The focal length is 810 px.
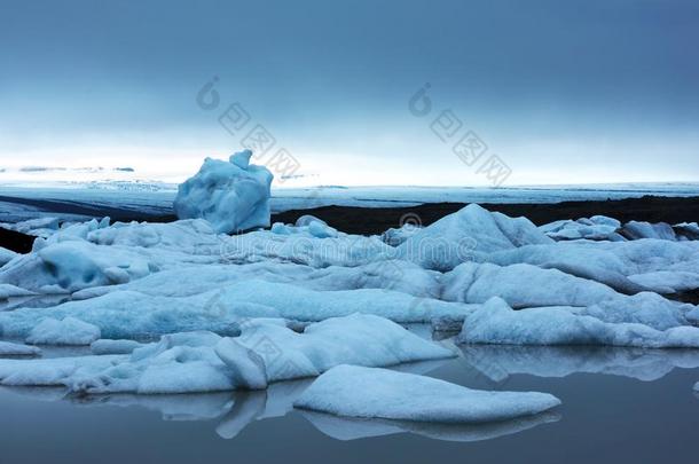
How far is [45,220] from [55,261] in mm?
12961

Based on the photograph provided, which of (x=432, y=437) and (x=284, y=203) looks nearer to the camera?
(x=432, y=437)

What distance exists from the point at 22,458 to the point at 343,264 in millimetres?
8246

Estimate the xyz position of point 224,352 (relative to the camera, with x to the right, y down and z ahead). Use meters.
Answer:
(-0.70, 0.68, 4.52)

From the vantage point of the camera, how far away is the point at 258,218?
20.9m

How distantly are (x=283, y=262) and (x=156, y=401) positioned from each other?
779cm

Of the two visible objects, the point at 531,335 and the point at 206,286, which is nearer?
the point at 531,335

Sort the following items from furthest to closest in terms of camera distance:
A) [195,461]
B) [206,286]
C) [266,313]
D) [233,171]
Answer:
[233,171] > [206,286] > [266,313] > [195,461]

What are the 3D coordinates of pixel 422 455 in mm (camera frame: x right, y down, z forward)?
(299, 919, 3312)

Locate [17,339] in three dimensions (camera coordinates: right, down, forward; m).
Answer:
(-2.66, 0.86, 6.45)

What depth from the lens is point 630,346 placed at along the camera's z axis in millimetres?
6090

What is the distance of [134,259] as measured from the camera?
11102 mm

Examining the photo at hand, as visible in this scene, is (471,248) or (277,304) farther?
(471,248)

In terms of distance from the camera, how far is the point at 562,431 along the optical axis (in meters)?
3.65

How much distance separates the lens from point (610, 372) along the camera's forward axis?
512 centimetres

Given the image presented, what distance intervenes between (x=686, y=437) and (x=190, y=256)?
1005 centimetres

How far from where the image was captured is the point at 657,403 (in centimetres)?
425

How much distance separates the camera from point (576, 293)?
7.71m

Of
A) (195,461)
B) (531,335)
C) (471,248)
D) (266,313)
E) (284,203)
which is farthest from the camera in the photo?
(284,203)

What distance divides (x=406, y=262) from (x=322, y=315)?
2.53m

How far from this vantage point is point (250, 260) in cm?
1266

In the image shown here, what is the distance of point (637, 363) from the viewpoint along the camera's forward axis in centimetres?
543

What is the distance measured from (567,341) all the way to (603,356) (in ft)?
1.61
